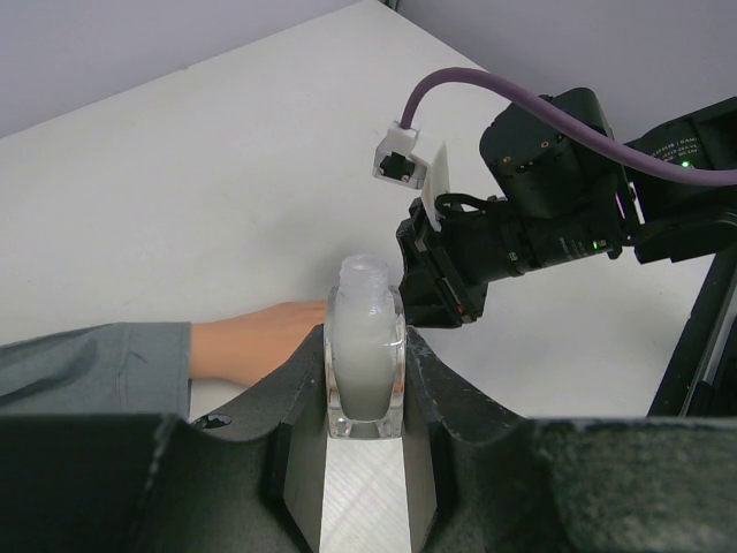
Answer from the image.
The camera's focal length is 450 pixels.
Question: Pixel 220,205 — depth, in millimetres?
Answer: 495 mm

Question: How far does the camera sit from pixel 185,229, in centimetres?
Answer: 46.9 cm

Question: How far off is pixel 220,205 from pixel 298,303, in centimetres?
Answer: 15.9 cm

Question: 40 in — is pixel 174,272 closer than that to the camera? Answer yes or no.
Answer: yes

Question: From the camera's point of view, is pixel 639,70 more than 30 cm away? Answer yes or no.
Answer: yes

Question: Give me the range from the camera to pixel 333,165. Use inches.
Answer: 22.2 in

